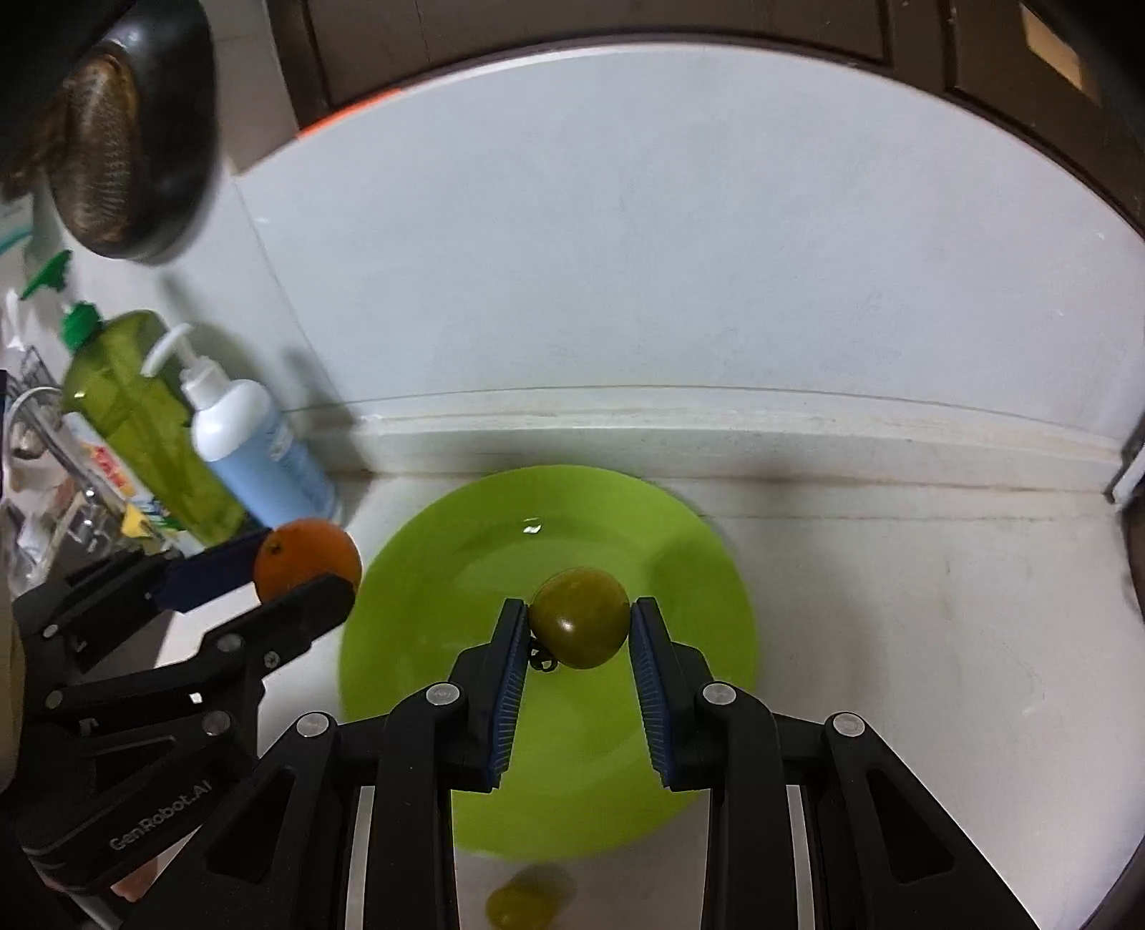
(1) With focus locked on the smaller dark green fruit at (578, 614), does the soap bottle at (240, 431) sit behind the focus or in front of the focus?
Solution: Behind the focus.
(2) Suppose the camera were aimed squarely at the soap bottle at (240, 431). Which way, left or right, should it pan to center the smaller dark green fruit at (578, 614)?
Solution: Right.
(3) By the rule that equal-sized things look smaller with distance, which of two equal-sized objects at these positions would seem largest, the soap bottle at (240, 431) or the smaller dark green fruit at (578, 614)?
Solution: The smaller dark green fruit.
(4) Which direction, right or left, is a sideways-moving arm going if it passes over the smaller dark green fruit at (578, 614) before the soap bottle at (240, 431)?
Solution: Left.
(5) Compared with the smaller dark green fruit at (578, 614), does the soap bottle at (240, 431) have more room between it and the photo's bottom edge?
Solution: Yes.
